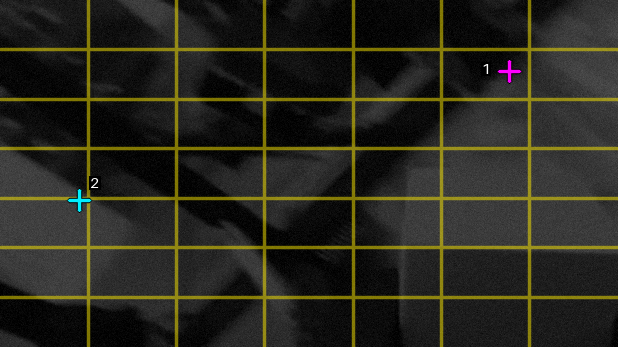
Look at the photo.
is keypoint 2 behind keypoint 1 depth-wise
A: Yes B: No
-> A
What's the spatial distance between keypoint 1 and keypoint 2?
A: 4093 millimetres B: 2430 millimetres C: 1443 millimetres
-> A
